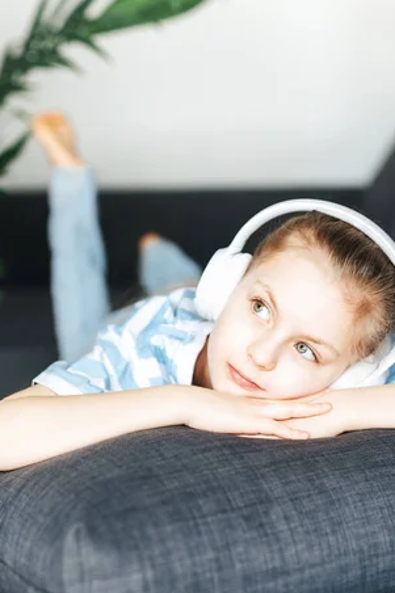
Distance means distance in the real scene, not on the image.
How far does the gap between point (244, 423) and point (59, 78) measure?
1.93 metres

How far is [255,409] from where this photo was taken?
110cm

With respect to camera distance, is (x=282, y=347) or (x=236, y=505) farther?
(x=282, y=347)

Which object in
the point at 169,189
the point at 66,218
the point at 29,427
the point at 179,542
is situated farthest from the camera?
the point at 169,189

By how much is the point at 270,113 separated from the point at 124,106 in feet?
1.43

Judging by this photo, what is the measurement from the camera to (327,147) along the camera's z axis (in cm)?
281

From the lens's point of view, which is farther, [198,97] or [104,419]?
[198,97]

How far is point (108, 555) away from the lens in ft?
2.78

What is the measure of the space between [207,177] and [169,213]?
320 mm

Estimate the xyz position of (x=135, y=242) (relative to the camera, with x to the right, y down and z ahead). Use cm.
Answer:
(-17, -15, 259)

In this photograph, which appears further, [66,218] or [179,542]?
[66,218]

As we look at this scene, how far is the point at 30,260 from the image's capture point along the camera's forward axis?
2.65m

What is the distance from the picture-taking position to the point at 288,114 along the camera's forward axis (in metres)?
2.79

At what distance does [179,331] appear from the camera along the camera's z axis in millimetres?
1385

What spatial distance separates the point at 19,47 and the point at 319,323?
109cm

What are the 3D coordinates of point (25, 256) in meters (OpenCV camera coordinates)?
(-0.48, -0.11, 2.65)

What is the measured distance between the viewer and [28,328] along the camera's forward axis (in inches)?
85.4

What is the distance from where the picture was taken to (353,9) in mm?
2681

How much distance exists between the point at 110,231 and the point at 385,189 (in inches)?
31.7

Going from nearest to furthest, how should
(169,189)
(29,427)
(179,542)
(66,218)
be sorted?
(179,542)
(29,427)
(66,218)
(169,189)

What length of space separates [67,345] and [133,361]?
2.05 feet

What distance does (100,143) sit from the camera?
284 cm

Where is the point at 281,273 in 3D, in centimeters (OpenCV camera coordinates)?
(10, -3, 116)
